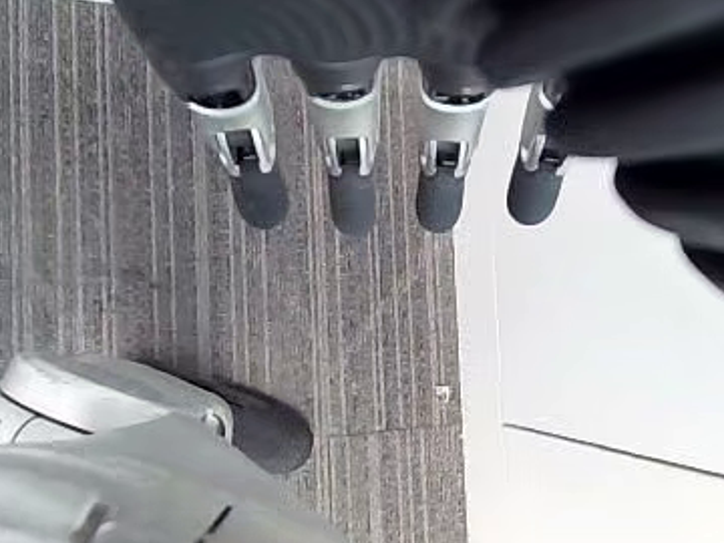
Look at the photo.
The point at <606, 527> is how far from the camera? 17.5 inches.
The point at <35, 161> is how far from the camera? 21.4 inches.
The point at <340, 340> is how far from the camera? 23.6 inches.
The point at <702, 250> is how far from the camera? 2.7 inches.
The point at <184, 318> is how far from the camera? 22.4 inches.
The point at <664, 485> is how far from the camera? 15.2 inches.
